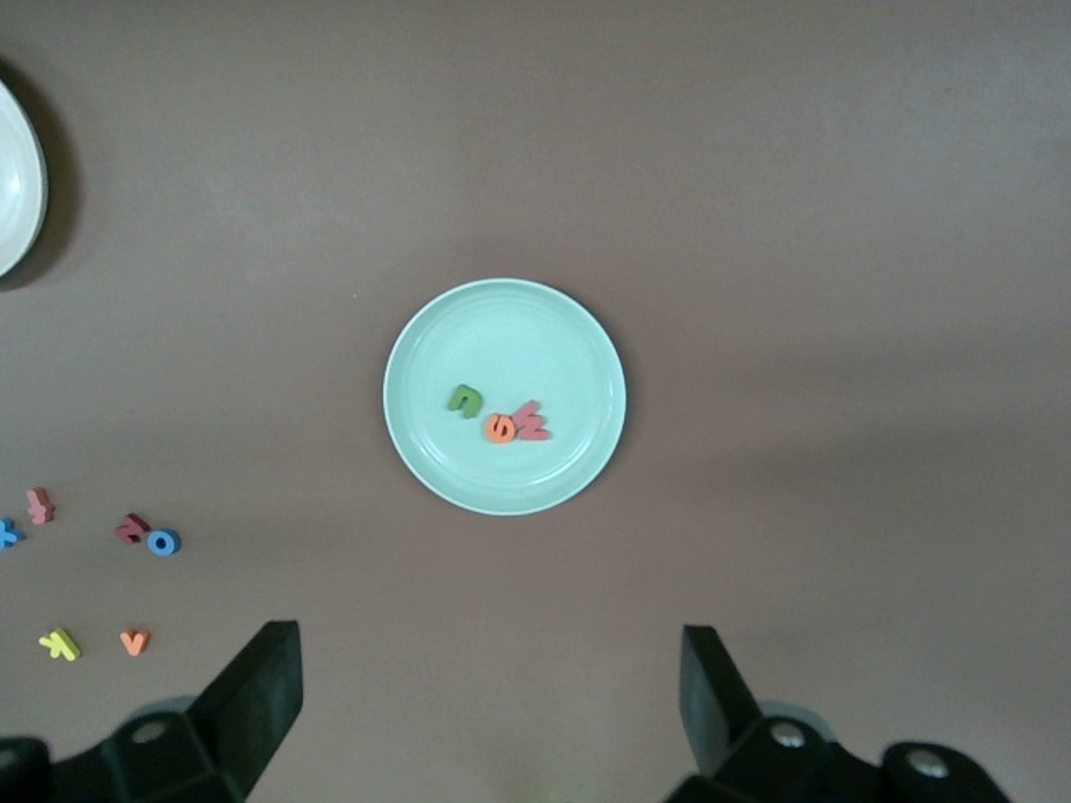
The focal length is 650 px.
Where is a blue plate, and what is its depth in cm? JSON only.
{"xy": [511, 338], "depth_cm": 53.9}
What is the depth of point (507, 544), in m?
0.589
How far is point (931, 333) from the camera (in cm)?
52.7
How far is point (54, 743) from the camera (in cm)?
66.7
